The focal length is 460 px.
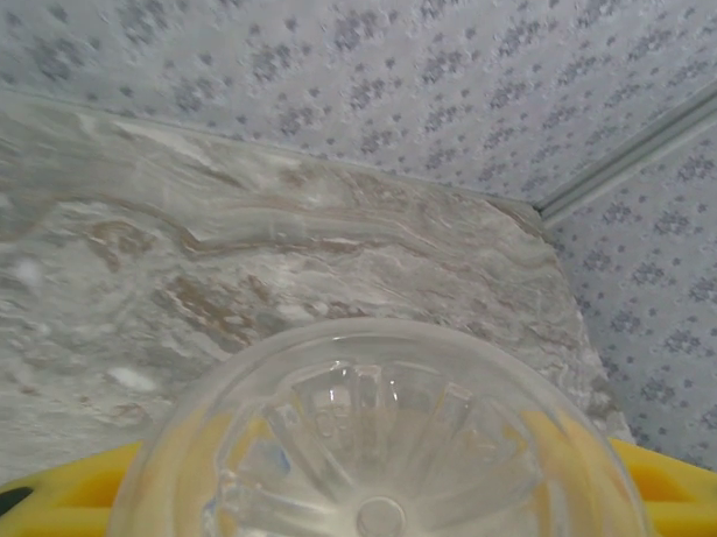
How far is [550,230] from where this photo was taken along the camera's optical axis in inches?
34.00

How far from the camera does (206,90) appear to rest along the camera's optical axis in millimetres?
465

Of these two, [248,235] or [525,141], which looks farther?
[525,141]

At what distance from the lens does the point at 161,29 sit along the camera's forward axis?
39.6cm

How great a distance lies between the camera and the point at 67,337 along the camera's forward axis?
0.34m

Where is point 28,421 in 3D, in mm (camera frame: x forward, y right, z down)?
(304, -220, 102)

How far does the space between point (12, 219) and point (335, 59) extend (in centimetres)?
32.0

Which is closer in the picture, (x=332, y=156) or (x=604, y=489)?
(x=604, y=489)

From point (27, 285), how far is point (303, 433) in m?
0.35

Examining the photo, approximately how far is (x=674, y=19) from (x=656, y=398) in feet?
1.76

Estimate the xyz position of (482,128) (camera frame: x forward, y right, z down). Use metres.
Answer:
(0.620, 0.168, -0.191)

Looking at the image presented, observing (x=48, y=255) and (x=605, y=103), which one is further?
(x=605, y=103)

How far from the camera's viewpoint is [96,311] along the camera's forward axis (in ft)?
1.17

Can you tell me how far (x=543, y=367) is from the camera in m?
0.63

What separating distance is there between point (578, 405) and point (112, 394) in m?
0.58

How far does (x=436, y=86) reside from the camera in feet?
1.74

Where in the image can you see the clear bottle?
[378, 458]

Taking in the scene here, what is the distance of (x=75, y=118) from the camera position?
419 millimetres
